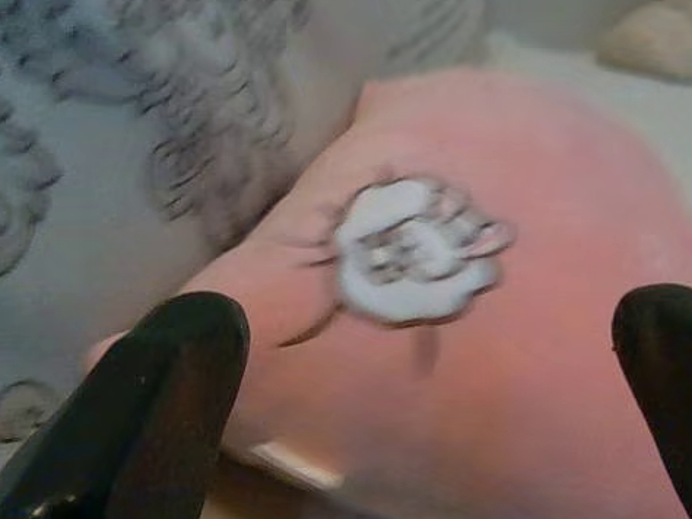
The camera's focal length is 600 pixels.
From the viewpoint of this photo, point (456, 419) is 0.179 metres away.
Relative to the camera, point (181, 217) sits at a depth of 0.224 metres.
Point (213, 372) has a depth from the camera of 0.088 metres.
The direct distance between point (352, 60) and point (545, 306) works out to 0.269 metres.
